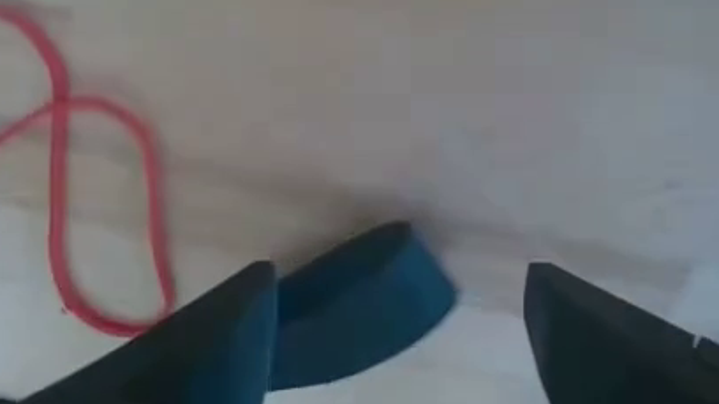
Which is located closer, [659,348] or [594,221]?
[659,348]

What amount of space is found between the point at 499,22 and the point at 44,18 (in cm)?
10.0

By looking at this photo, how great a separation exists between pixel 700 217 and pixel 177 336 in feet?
0.43

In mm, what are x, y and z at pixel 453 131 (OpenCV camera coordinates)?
(22, -17, 135)

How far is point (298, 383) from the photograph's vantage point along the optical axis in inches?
6.01

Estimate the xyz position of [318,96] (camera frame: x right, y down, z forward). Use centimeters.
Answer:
(-1.0, -2.4, 13.1)

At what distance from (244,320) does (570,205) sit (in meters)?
0.10

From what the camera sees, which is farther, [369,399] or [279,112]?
[369,399]

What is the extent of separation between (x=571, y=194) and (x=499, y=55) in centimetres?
4.1

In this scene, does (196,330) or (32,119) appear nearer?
(196,330)

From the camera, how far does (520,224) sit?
0.15m

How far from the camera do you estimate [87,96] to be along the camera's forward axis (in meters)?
0.13

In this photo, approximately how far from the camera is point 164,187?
143 millimetres

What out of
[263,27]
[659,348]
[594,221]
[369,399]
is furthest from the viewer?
[369,399]

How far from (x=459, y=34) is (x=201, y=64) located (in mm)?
58

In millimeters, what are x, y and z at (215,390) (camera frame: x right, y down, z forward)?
(-16, 22, 66)

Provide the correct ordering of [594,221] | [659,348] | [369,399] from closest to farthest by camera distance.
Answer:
[659,348] → [594,221] → [369,399]

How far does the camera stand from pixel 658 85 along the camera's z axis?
0.13 m

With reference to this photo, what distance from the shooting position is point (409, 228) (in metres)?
0.14

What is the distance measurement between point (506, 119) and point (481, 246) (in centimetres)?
3.5

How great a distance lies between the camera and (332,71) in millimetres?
129

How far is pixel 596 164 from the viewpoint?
0.455 feet

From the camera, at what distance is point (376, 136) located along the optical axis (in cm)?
13.6
